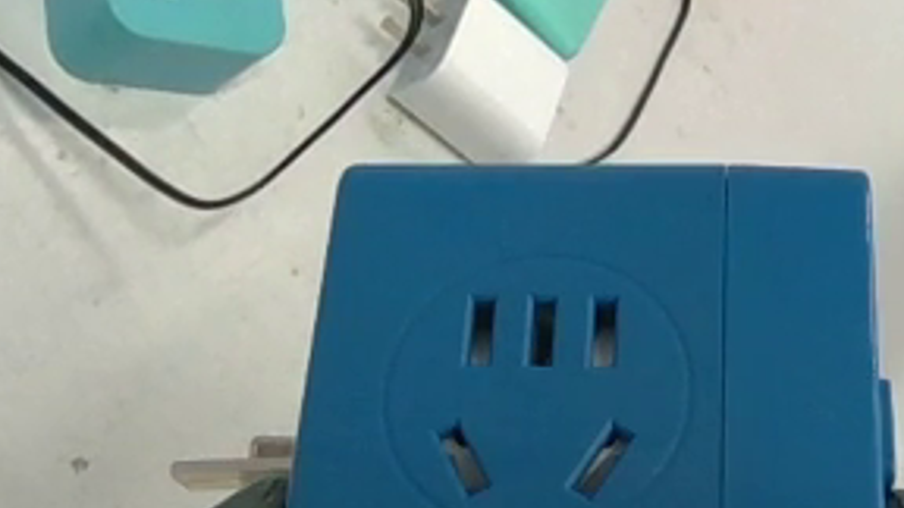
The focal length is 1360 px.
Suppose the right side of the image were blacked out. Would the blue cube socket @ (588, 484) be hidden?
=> yes
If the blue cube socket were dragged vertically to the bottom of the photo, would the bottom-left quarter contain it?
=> no
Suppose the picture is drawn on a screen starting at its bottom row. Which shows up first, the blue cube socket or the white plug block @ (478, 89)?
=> the blue cube socket
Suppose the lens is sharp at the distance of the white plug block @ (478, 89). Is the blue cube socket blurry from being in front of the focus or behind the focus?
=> in front of the focus
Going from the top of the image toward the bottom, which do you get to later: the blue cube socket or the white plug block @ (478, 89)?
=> the blue cube socket
